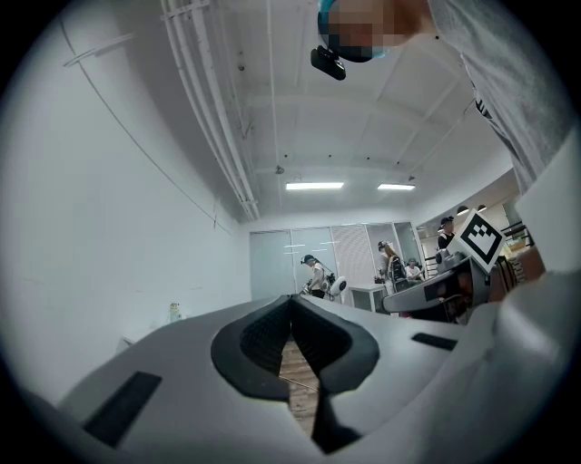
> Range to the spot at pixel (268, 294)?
10.0 feet.
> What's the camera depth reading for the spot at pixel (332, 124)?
7.3 feet.
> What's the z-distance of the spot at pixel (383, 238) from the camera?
12.0 feet.
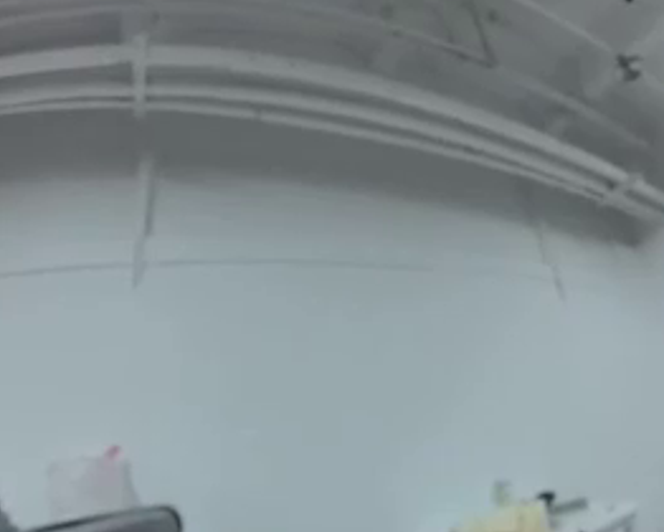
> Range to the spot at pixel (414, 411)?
5.4 feet.
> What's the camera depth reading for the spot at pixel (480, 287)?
7.0 feet.
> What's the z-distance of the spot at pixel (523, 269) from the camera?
7.6 feet.
